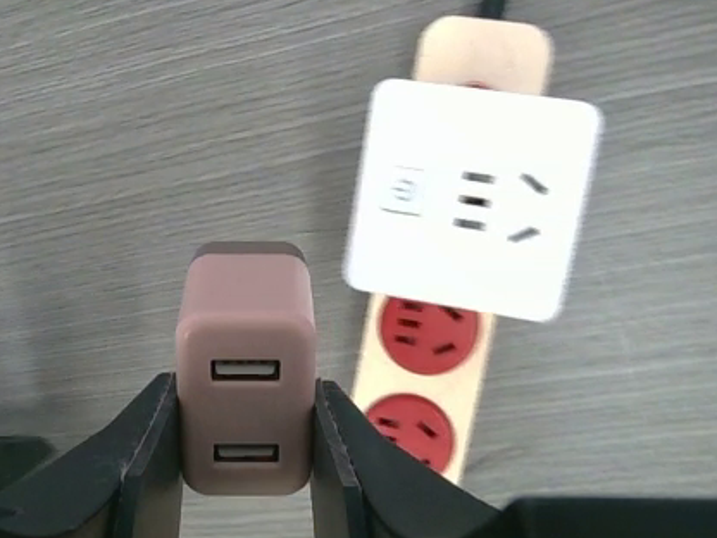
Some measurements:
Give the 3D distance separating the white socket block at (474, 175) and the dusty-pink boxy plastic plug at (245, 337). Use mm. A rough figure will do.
97 millimetres.
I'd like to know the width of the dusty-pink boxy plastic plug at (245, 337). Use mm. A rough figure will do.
25 millimetres.
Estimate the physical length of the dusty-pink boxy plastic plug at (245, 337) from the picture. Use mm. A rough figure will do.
52 millimetres.
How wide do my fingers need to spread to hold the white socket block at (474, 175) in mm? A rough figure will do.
59 millimetres.
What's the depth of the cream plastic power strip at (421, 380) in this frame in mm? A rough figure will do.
251 millimetres.
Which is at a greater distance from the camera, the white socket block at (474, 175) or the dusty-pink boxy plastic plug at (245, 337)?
The white socket block.
